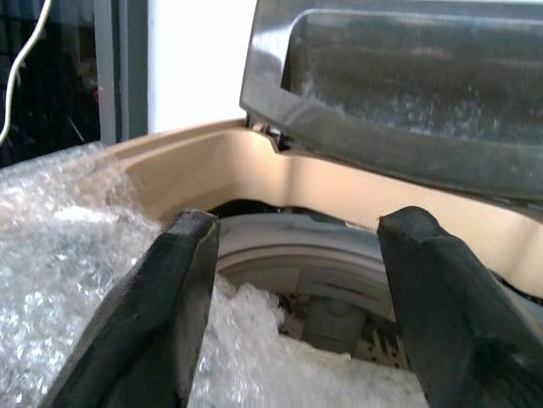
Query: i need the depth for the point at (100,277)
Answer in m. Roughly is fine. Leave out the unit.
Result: 0.13
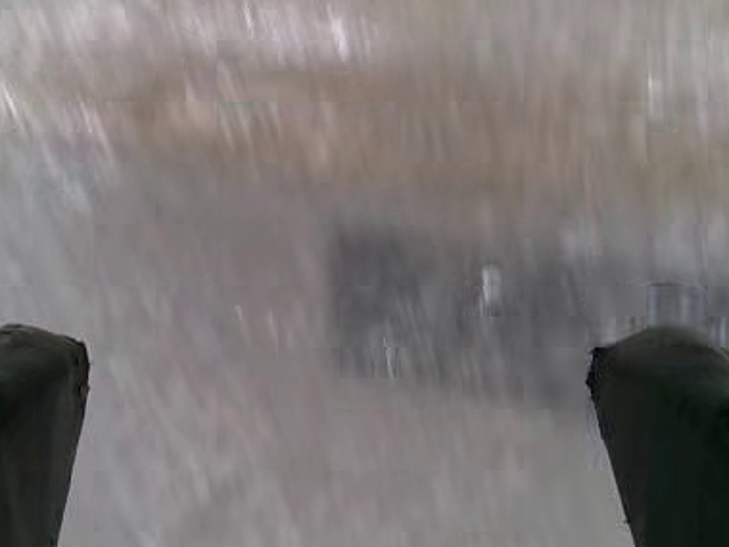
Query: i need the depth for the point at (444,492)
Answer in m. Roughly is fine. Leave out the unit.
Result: 0.21
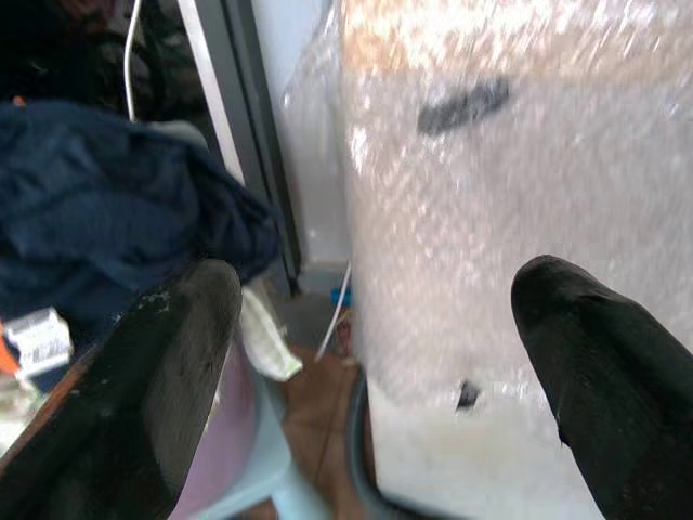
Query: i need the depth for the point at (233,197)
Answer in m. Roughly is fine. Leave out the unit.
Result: 0.41
